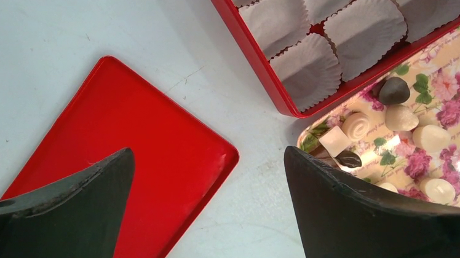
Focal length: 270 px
Compared with the red lid seen at (133, 113), is the chocolate seen at (431, 138) further right or left in the photo?
right
Does the gripper undershoot the chocolate seen at (431, 138) with its fingertips when it advances 13 centimetres in its pointing direction? (Y/N)
N
Does pushing the gripper 9 centimetres ahead make its fingertips undershoot the red lid seen at (133, 113)? (Y/N)
Y
